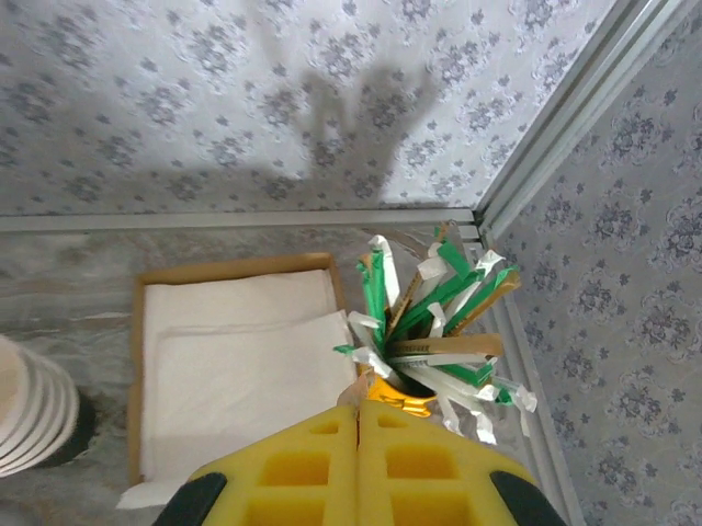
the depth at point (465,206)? Somewhere near 65.3 cm.
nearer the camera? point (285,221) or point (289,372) point (289,372)
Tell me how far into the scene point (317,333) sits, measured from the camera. The camera is 45.8 cm from point (317,333).
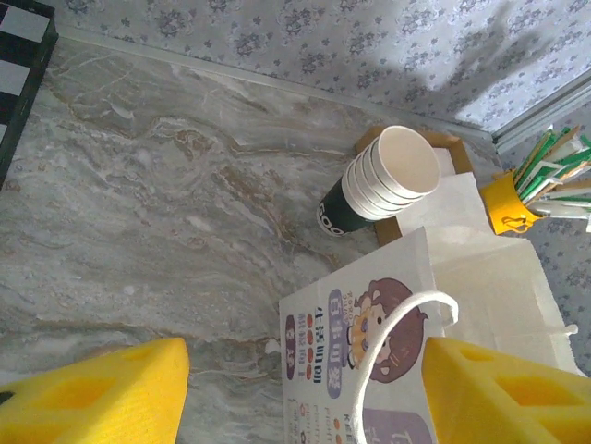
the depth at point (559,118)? Somewhere near 78.6 cm.
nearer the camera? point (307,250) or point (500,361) point (500,361)
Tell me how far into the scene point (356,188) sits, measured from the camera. The camera is 43.2 cm from point (356,188).
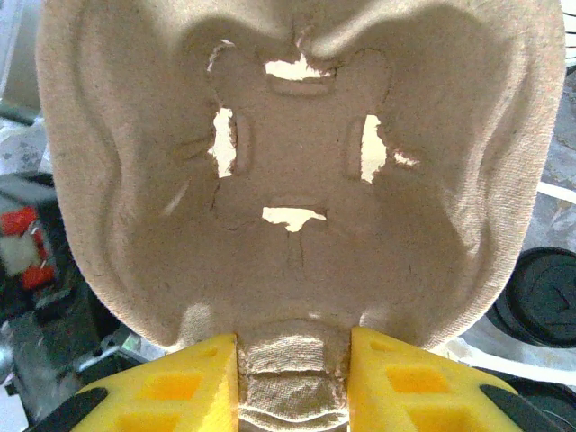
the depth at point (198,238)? Somewhere near 10.2 cm.
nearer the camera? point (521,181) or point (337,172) point (521,181)
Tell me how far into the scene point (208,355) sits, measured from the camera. The camera is 7.7 cm from point (208,355).
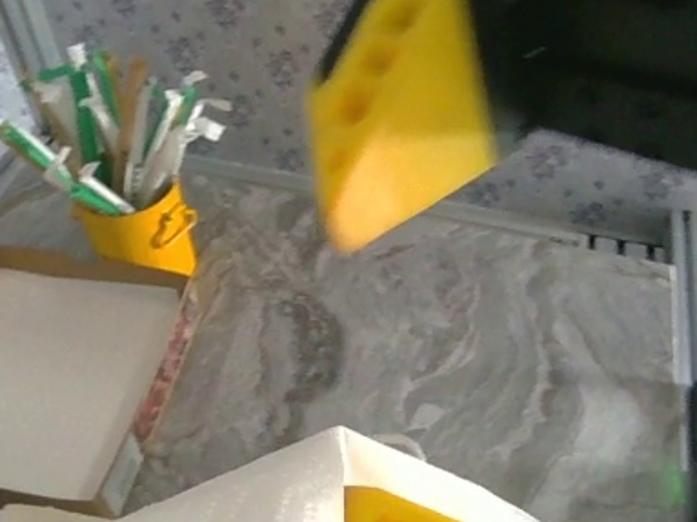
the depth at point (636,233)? Somewhere near 77.6 cm.
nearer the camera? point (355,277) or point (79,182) point (79,182)
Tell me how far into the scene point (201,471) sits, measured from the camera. The camera is 56.3 cm from point (201,471).
